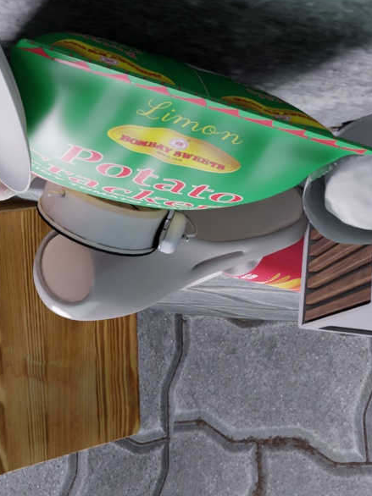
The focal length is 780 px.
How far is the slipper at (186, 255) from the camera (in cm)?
67.3
